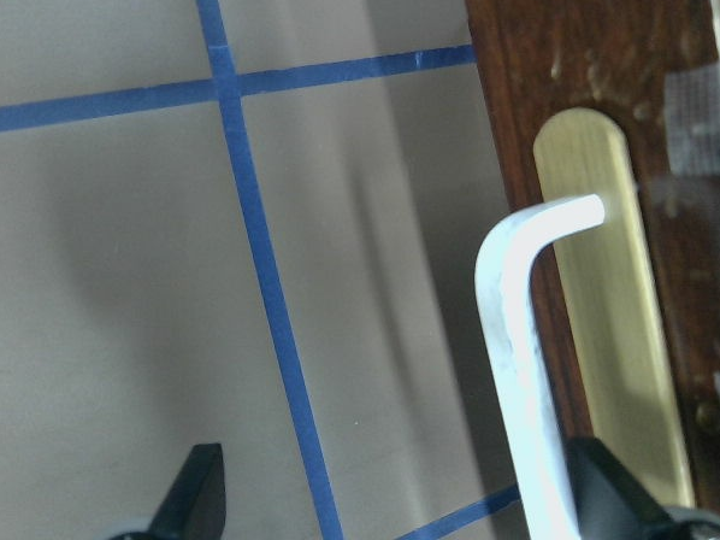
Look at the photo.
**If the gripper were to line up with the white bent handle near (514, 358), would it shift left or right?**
Right, no doubt.

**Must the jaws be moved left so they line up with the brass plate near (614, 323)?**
no

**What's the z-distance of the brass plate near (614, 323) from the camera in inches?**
Looks like 6.0 in.

